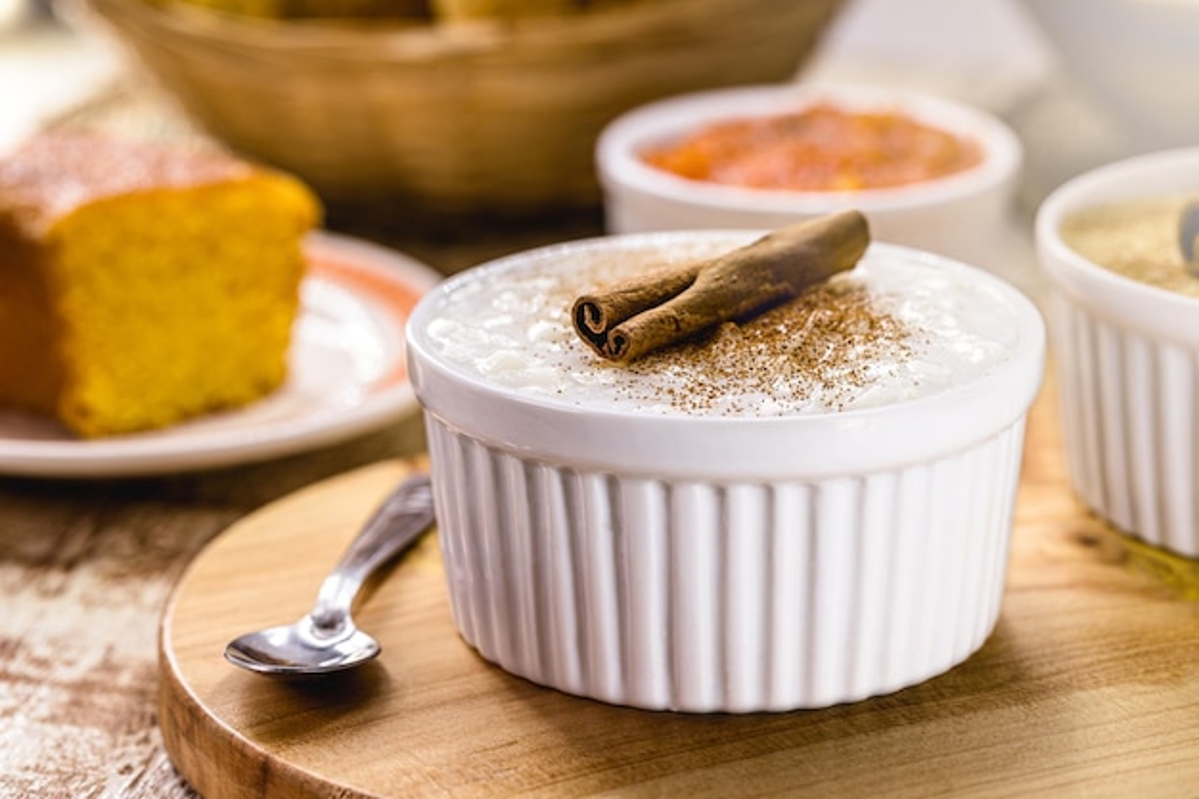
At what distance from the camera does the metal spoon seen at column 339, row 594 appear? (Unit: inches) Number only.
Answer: 15.2
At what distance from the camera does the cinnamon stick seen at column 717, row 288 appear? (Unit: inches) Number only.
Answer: 14.6
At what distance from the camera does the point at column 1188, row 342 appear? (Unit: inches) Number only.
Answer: 15.3
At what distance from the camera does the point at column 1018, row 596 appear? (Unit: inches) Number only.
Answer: 15.4
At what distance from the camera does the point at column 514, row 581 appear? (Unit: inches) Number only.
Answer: 14.3
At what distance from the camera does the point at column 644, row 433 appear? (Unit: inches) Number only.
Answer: 13.3
